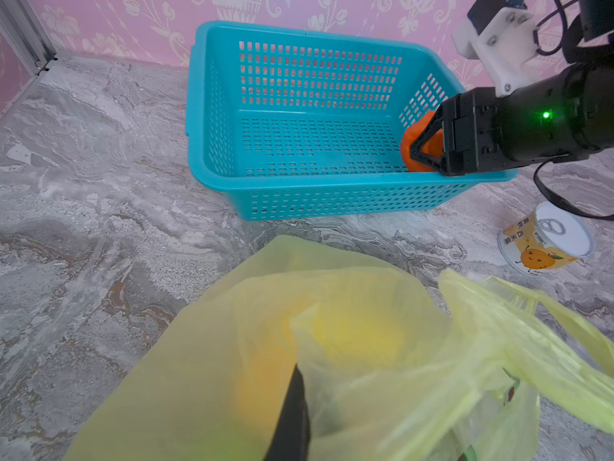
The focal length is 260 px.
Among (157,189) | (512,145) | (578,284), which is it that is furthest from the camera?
(578,284)

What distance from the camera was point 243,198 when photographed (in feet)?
0.843

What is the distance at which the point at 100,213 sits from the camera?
0.293 meters

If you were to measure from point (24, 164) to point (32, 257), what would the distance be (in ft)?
0.407

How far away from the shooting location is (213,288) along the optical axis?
0.267m

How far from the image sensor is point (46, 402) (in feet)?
0.687

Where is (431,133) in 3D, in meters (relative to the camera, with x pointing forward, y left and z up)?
(0.273, -0.132, 0.096)

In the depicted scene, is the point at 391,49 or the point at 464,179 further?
the point at 391,49

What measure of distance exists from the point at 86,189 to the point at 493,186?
58.5cm

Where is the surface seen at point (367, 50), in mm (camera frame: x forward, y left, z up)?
(377, -89, 249)

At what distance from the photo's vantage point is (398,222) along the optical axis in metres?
0.357

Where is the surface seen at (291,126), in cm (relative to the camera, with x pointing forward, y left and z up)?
(41.4, 2.6, 15.7)

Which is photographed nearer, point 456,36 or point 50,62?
point 456,36

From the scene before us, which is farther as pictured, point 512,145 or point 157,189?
point 157,189

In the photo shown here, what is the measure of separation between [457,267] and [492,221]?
11.5 cm

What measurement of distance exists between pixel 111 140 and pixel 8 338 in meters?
0.232

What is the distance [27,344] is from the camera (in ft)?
0.738

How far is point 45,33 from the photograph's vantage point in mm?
421

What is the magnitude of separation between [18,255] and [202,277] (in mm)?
175

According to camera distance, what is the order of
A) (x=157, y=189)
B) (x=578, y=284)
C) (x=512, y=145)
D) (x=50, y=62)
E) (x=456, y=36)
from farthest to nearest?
(x=50, y=62), (x=578, y=284), (x=157, y=189), (x=456, y=36), (x=512, y=145)

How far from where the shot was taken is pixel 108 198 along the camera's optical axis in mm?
303

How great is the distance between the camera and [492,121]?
22.1 cm

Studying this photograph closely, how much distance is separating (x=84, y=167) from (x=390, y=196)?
14.68 inches
